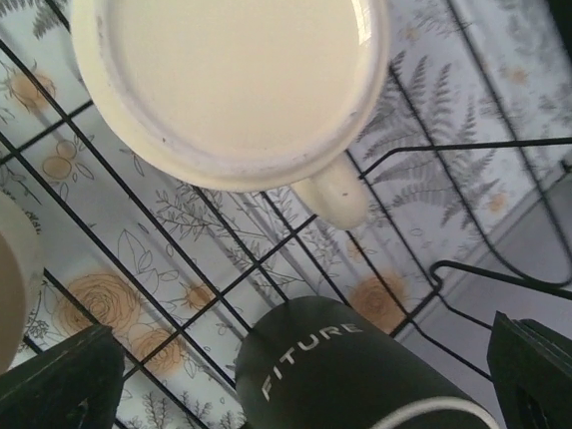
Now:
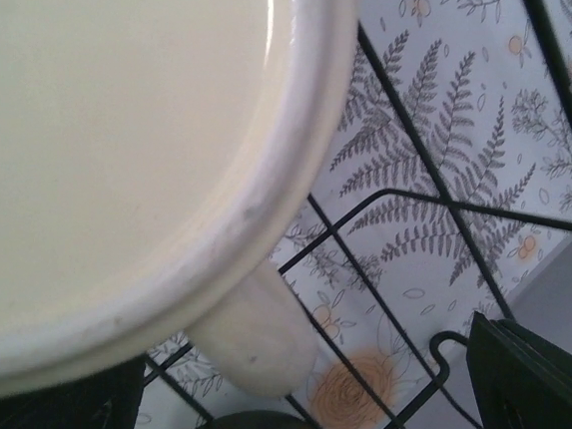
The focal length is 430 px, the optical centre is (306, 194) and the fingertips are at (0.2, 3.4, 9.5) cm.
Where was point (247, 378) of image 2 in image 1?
[339, 206]
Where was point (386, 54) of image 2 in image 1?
[393, 64]
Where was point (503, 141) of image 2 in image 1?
[474, 124]
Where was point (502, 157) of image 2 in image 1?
[474, 135]
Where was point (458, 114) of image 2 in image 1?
[441, 105]
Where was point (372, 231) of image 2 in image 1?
[385, 186]
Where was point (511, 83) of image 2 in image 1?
[476, 84]
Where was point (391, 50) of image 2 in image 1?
[395, 62]
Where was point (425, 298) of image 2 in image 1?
[425, 236]
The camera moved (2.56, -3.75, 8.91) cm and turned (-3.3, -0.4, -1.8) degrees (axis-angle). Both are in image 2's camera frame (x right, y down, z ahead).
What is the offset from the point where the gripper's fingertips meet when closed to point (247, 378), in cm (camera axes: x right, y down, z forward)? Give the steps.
In image 1: (339, 206)
Lens distortion: small
Corrected for the turn = (339, 206) rotated by (3.3, 0.4, 1.8) degrees = (342, 182)
Shift in y = 182 − 378 = -196 px
Pixels from centre = 182 − 194 = -12 px
Depth = (focal length × move down − pixels from centre × move ahead) ÷ shift = (430 × (-3.75) − (-12) × 8.91) ÷ (-196) = (-1612.5 − (-106.92)) ÷ (-196) = -1505.58 ÷ (-196) = 7.7 cm
Right of the camera = (x − centre x) × depth ÷ focal length = (247 − 306) × 7.7 ÷ 430 = -1.1 cm
Down from the camera = (y − centre y) × depth ÷ focal length = (378 − 194) × 7.7 ÷ 430 = 3.3 cm
From the fingertips = (right, down, depth) − fingertips = (-1.1, 3.3, 7.7) − (0.2, 3.4, 9.5) = (-1.3, -0.1, -1.8) cm
Between the fingers? yes
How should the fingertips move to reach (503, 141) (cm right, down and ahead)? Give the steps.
In image 1: (474, 124)
Lens distortion: small
Corrected for the turn = (474, 124) rotated by (3.3, 0.4, 1.8) degrees = (482, 104)
Shift in y = 104 − 141 = -37 px
Pixels from centre = 104 − 194 = -90 px
Depth = (focal length × move down − pixels from centre × move ahead) ÷ shift = (430 × (-3.75) − (-90) × 8.91) ÷ (-37) = (-1612.5 − (-801.9)) ÷ (-37) = -810.6 ÷ (-37) = 21.9 cm
Right of the camera = (x − centre x) × depth ÷ focal length = (503 − 306) × 21.9 ÷ 430 = 10.0 cm
Down from the camera = (y − centre y) × depth ÷ focal length = (141 − 194) × 21.9 ÷ 430 = -2.7 cm
From the fingertips = (right, down, depth) − fingertips = (10.0, -2.7, 21.9) − (0.2, 3.4, 9.5) = (9.8, -6.1, 12.4) cm
Between the fingers? no
